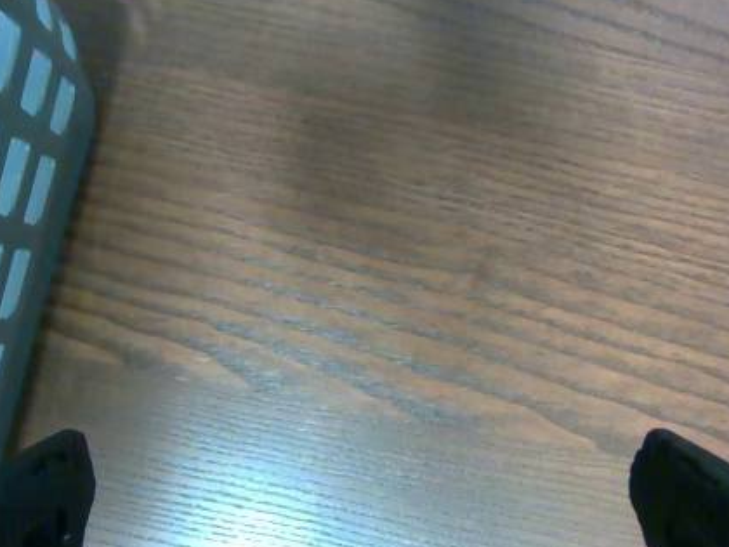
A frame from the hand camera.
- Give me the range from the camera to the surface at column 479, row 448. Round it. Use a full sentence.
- The surface at column 479, row 448 sits 26 cm from the camera.
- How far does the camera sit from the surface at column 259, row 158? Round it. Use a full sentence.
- The estimated depth of the surface at column 259, row 158 from the camera is 27 cm.
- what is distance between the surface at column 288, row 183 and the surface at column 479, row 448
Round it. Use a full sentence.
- A straight line from the surface at column 288, row 183 to the surface at column 479, row 448 would be 15 cm long.
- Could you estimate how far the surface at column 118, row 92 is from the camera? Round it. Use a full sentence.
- In this image, the depth of the surface at column 118, row 92 is roughly 27 cm.
